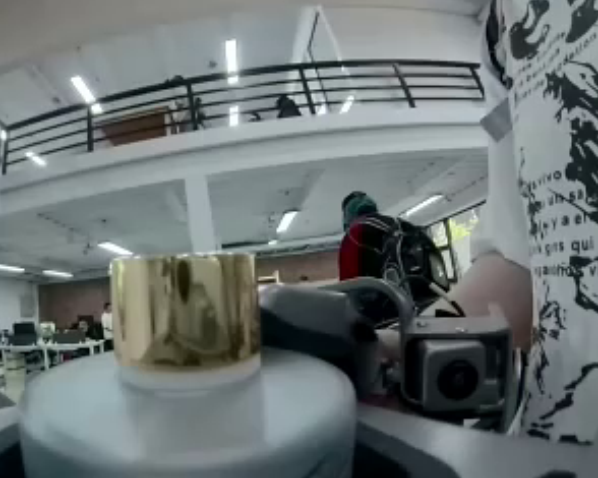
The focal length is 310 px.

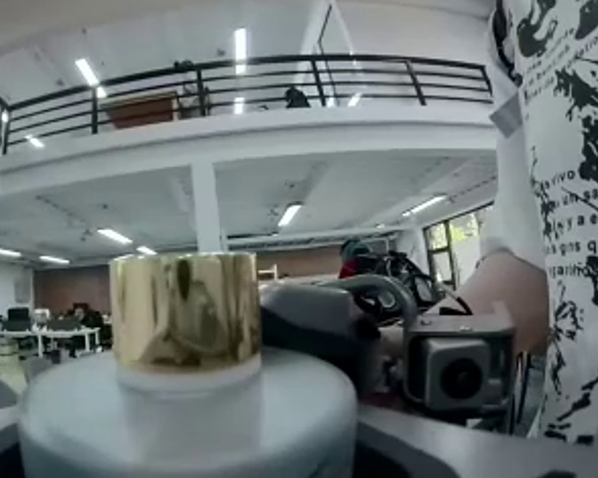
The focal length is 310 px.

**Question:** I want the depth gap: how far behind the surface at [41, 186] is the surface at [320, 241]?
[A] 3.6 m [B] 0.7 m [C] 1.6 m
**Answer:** A

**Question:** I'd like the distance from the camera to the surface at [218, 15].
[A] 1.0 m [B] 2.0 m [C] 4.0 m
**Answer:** C

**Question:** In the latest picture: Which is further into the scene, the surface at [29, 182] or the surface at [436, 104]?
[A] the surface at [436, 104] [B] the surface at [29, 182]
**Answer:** A

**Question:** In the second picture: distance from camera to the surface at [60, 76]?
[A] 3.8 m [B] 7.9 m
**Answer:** A

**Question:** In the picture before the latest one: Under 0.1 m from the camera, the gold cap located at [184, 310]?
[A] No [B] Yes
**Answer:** B

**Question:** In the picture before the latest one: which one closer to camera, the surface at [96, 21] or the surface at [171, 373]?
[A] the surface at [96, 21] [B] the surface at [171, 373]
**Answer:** B

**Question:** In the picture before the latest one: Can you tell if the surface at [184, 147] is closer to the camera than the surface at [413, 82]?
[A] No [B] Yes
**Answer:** B

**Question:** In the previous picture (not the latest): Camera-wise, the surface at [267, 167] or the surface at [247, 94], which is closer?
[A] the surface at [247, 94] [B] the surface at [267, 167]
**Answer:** B

